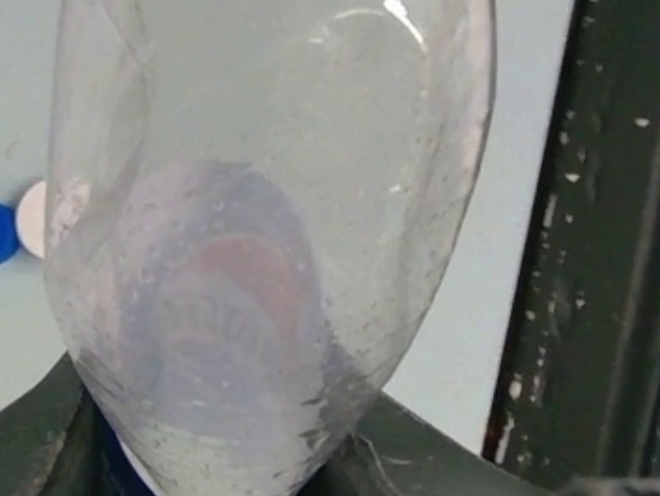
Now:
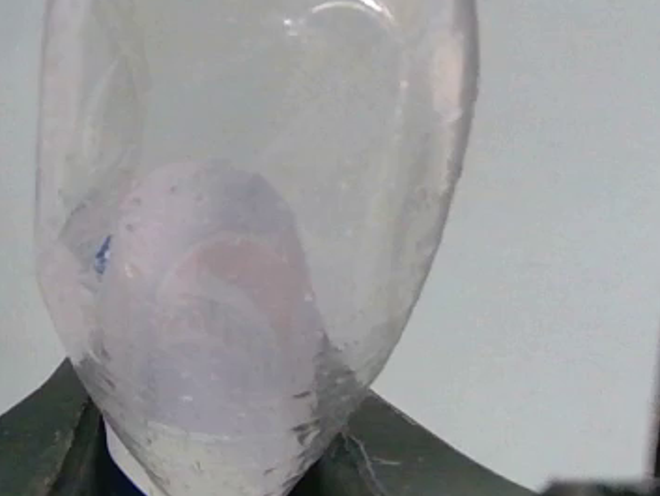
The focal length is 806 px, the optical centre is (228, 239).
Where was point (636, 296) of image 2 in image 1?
[477, 322]
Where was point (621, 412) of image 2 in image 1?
[455, 424]
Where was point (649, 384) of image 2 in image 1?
[481, 400]
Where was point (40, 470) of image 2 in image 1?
on the gripper
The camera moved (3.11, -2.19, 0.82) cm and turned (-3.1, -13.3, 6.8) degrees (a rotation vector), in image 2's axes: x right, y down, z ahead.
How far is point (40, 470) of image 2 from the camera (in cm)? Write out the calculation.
Match in image 1: it moves with the camera, so can't triangulate
Estimated depth ~ 8.1 cm
